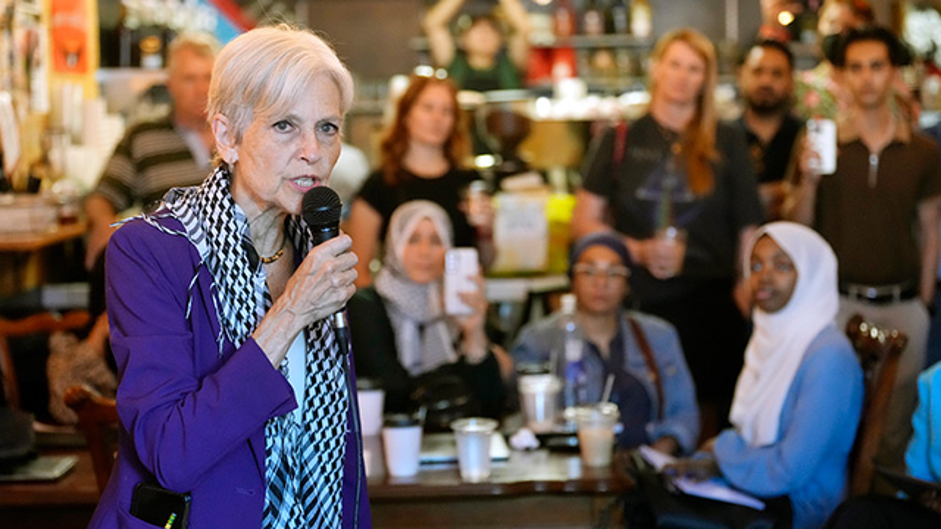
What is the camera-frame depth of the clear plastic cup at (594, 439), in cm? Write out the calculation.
Edges: (596, 403), (596, 468)
Physical size parallel to the image plane: about 15.1 cm
Size in pixels = 468 - 403 = 65 px
Focal length: about 1220 px
Depth = focal length * physical size / size in pixels = 1220 * 15.1 / 65 = 283.4 cm
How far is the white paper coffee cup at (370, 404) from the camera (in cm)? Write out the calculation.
Edges: (368, 379), (370, 437)
Physical size parallel to the image plane: about 15.0 cm
Size in pixels = sqrt((370 - 368)^2 + (437 - 379)^2) = 58 px
Depth = focal length * physical size / size in pixels = 1220 * 15.0 / 58 = 315.5 cm
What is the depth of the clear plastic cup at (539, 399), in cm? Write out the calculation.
Edges: (539, 373), (539, 433)
Physical size parallel to the image plane: about 15.5 cm
Size in pixels = 433 - 373 = 60 px
Depth = focal length * physical size / size in pixels = 1220 * 15.5 / 60 = 315.2 cm
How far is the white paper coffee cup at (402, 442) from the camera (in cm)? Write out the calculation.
Edges: (403, 413), (398, 478)
Physical size parallel to the image plane: about 14.9 cm
Size in pixels = sqrt((403 - 398)^2 + (478 - 413)^2) = 65 px
Depth = focal length * physical size / size in pixels = 1220 * 14.9 / 65 = 279.7 cm
